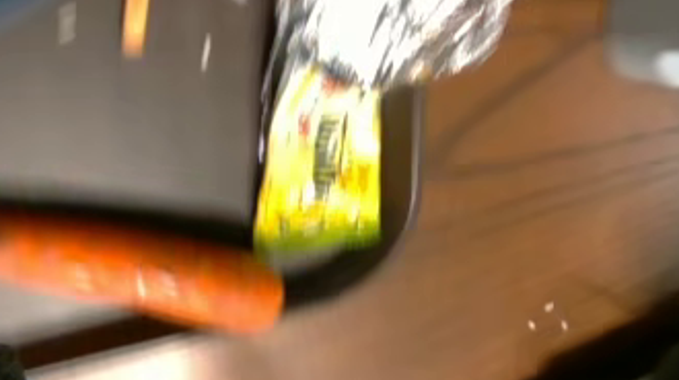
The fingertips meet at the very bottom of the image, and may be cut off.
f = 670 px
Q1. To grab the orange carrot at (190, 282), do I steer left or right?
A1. left

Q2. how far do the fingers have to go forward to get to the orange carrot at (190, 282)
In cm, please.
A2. 11.7 cm

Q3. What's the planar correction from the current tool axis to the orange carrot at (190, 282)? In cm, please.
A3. left by 5.3 cm; down by 7.5 cm

